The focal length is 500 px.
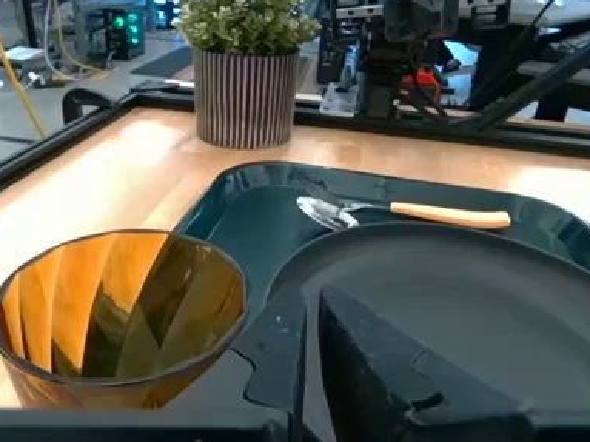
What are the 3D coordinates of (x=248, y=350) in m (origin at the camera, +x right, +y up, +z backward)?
(-0.007, -0.019, -0.073)

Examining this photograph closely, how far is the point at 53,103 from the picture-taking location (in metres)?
3.937

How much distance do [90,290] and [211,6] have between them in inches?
16.77

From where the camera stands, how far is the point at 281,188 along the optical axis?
1.822 feet

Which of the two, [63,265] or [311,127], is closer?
[63,265]

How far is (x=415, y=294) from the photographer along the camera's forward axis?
1.266 feet

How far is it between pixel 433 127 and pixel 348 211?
316 millimetres

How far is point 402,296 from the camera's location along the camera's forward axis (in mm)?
383

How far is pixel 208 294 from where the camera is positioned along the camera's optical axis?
0.802 ft

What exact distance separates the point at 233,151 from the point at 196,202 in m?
0.187

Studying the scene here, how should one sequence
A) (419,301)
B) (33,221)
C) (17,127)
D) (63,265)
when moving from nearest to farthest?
(63,265), (419,301), (33,221), (17,127)

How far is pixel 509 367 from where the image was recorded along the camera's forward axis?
0.323 m

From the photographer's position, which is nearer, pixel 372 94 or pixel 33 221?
pixel 33 221

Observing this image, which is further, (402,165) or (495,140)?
(495,140)

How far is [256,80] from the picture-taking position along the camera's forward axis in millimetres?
613

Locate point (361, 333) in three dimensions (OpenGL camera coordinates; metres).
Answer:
(0.010, -0.018, -0.080)

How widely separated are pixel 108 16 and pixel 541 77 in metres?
5.351

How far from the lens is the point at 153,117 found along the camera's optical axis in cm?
75.1

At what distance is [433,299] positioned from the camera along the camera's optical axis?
15.03 inches

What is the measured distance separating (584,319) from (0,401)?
14.82 inches

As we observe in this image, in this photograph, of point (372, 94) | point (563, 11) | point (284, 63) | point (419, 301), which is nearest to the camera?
point (419, 301)

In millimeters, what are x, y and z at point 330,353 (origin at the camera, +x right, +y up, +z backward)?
(7, -25, -96)

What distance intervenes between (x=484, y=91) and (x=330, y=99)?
366 mm
